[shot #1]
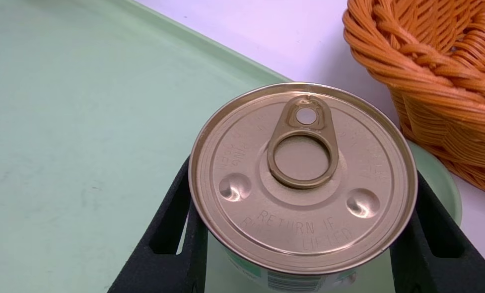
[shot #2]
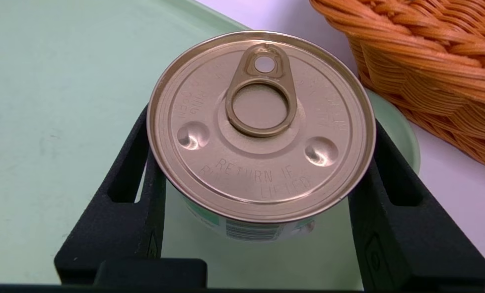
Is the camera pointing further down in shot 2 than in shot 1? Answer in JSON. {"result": "yes"}
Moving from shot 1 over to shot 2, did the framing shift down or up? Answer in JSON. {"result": "down"}
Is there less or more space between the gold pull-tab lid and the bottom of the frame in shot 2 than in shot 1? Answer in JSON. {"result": "more"}
